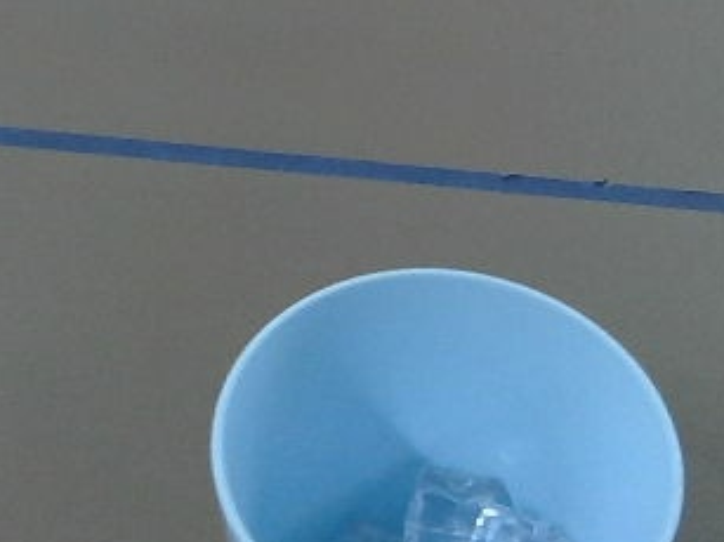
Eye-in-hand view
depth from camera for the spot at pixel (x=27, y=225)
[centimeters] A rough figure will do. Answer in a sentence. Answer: The depth of the spot at pixel (x=27, y=225) is 33 cm.
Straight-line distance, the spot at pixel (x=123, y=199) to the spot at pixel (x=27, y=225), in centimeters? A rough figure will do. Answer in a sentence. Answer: Going straight from the spot at pixel (x=123, y=199) to the spot at pixel (x=27, y=225) covers 3 cm.
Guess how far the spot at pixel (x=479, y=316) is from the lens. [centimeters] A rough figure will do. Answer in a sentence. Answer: The spot at pixel (x=479, y=316) lies at roughly 21 cm from the camera.
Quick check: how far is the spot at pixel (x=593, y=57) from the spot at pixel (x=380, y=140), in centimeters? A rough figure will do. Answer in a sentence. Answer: The distance separating the spot at pixel (x=593, y=57) and the spot at pixel (x=380, y=140) is roughly 10 cm.
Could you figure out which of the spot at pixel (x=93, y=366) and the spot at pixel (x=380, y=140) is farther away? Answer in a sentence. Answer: Between the spot at pixel (x=93, y=366) and the spot at pixel (x=380, y=140), the object deeper in the scene is the spot at pixel (x=380, y=140).
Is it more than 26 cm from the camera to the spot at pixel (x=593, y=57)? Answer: yes
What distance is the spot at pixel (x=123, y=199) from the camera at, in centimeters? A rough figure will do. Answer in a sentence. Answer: Looking through the camera, the spot at pixel (x=123, y=199) is about 35 cm away.
